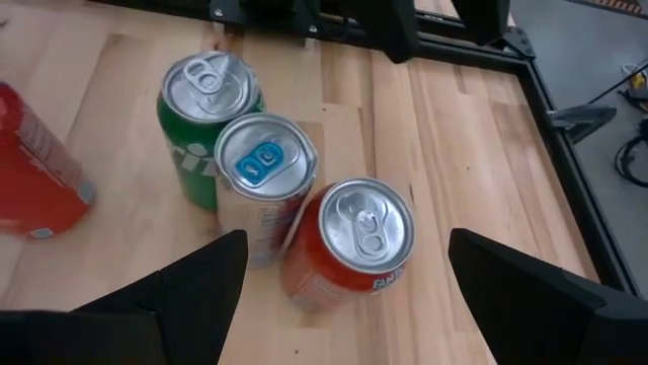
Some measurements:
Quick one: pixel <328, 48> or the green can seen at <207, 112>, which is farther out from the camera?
Pixel <328, 48>.

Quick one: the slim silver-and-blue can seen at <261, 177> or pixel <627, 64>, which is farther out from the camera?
Pixel <627, 64>.

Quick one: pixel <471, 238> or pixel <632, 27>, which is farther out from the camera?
Pixel <632, 27>.

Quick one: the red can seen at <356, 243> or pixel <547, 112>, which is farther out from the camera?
Pixel <547, 112>.

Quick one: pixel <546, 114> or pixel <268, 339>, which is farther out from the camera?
Pixel <546, 114>.

